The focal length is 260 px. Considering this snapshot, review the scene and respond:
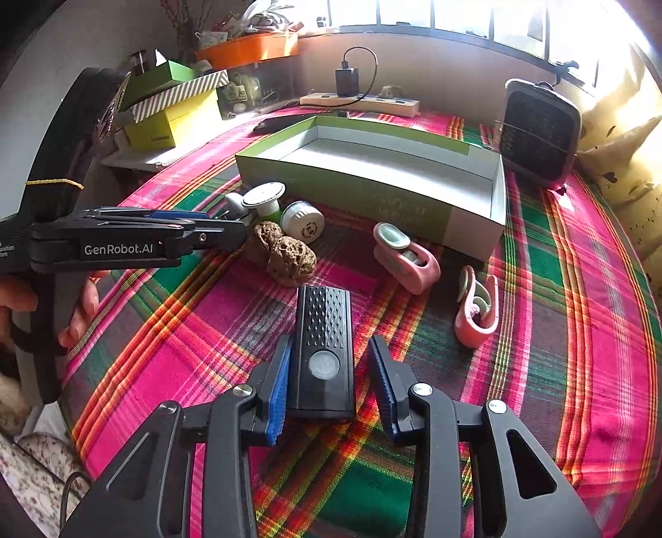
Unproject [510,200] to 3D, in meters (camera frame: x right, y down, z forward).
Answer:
(0.194, -0.083, 0.212)

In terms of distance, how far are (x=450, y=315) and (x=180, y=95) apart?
1.840 ft

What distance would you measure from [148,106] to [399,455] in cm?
57.8

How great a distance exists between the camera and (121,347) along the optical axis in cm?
13.4

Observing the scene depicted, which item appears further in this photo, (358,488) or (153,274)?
(153,274)

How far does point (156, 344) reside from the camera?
0.134 m

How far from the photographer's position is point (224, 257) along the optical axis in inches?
7.11

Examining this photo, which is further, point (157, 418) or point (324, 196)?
point (324, 196)

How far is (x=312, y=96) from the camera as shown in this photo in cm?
47.4

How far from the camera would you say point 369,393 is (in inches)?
4.45

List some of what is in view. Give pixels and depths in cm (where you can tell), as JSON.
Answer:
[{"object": "table", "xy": [559, 331]}, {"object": "black light", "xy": [324, 352], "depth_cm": 10.4}]

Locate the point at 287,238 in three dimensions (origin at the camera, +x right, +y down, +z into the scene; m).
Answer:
(-0.025, -0.024, 0.151)

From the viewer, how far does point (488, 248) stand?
14.8 centimetres

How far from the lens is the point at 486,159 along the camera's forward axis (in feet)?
0.712

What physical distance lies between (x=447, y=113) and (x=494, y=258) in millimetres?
494

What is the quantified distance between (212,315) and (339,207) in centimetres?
12.7

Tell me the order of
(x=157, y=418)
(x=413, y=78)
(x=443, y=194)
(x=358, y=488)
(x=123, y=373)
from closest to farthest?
1. (x=157, y=418)
2. (x=358, y=488)
3. (x=123, y=373)
4. (x=443, y=194)
5. (x=413, y=78)

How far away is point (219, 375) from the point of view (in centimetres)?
12.2
